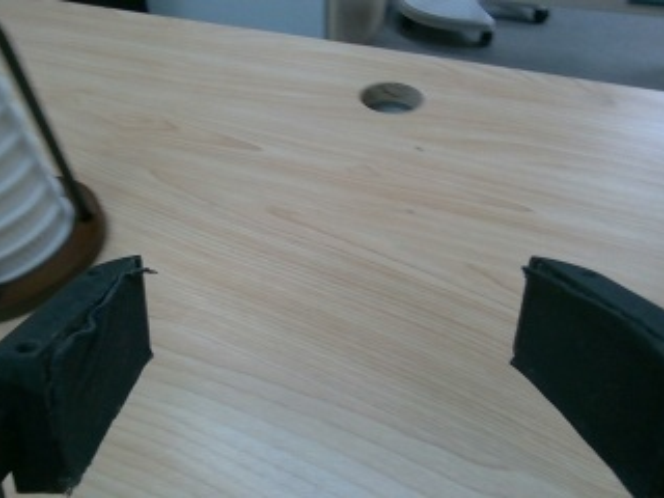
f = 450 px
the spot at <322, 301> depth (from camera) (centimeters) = 22.2
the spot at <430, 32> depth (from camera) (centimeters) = 188.6
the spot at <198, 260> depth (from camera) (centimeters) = 23.8
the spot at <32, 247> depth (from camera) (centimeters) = 20.9
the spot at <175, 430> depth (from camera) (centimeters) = 17.6
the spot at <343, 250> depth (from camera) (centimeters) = 24.6
